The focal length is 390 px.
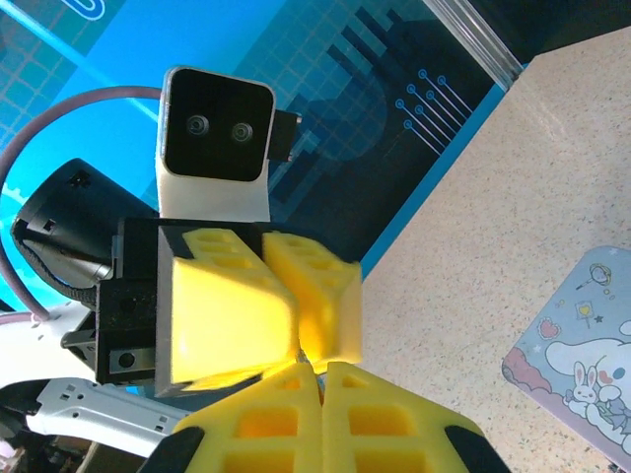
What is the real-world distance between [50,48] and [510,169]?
734mm

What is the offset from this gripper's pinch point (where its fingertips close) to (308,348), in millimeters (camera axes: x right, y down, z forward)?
(-4, -4, 16)

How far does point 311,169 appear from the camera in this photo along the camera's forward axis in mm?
743

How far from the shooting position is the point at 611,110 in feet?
1.567

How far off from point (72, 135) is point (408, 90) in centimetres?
61.2

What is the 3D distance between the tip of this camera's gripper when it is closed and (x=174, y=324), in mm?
42

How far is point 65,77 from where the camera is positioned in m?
0.614

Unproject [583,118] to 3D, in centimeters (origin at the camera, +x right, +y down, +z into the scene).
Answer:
(35.5, -16.3, 51.0)

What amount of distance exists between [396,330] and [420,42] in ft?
1.805

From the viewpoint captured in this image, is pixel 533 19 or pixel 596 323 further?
pixel 533 19

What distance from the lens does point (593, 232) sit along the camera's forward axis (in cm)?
39.7

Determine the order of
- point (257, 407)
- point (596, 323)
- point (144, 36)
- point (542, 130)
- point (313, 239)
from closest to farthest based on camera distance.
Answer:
point (257, 407) → point (313, 239) → point (596, 323) → point (542, 130) → point (144, 36)

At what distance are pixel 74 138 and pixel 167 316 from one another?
67.1cm

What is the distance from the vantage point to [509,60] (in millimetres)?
759

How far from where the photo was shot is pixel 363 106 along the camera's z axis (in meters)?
0.741

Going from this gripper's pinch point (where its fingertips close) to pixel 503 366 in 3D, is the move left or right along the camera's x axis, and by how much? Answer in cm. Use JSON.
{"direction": "right", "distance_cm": 14.6}

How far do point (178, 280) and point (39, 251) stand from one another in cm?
15.2

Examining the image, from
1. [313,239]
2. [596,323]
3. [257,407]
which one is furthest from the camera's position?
[596,323]

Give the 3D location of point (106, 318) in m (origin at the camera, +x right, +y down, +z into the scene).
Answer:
(-0.081, 0.030, 0.147)

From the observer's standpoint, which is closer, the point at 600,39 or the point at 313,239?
the point at 313,239

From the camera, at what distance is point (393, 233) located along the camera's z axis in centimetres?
76.0

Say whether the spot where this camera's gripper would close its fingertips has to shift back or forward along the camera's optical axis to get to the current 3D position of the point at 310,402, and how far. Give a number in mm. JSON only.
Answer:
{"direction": "back", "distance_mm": 21}

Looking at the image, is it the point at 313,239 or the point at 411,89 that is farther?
the point at 411,89

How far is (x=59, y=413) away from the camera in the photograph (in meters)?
0.392

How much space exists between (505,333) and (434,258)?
19.6cm

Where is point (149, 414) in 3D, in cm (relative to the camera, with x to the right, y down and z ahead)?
(-18.5, 19.2, 42.3)

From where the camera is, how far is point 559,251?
1.364 ft
